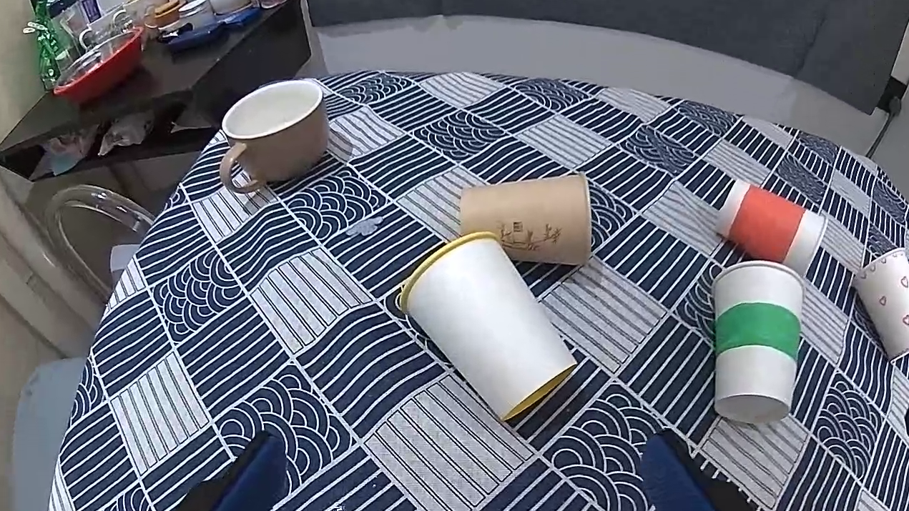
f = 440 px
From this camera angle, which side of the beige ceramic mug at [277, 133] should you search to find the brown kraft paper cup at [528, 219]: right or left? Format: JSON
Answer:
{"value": "right"}
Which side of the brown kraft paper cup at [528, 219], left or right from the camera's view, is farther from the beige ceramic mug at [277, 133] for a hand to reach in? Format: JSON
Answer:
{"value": "right"}
